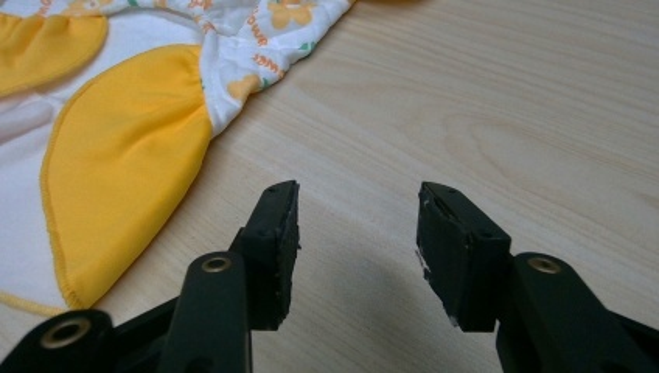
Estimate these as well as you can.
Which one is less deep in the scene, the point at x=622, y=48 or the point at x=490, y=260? the point at x=490, y=260
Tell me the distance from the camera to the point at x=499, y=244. 6.7 centimetres
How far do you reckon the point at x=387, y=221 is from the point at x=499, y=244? 7.0 centimetres
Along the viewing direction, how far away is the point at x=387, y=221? 13.6 centimetres
